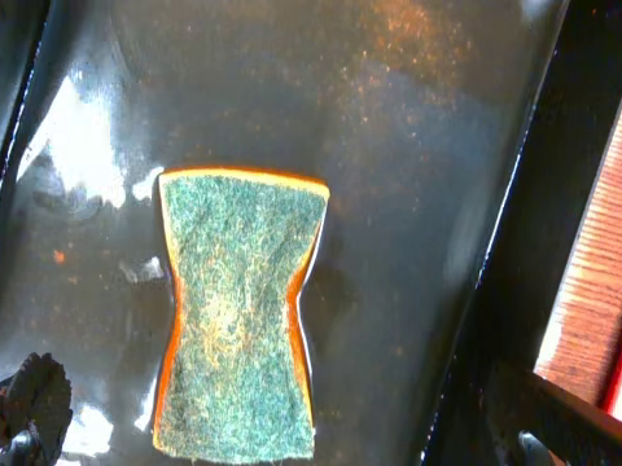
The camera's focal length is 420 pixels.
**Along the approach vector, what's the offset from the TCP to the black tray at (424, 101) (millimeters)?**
95

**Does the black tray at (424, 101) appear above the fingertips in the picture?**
yes

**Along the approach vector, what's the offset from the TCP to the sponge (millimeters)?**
51

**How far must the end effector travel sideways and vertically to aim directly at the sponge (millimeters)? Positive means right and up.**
(-10, 20)

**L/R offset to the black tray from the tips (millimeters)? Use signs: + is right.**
56

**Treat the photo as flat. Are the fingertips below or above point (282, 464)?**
above

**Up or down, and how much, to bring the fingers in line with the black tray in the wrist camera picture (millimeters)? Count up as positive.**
47

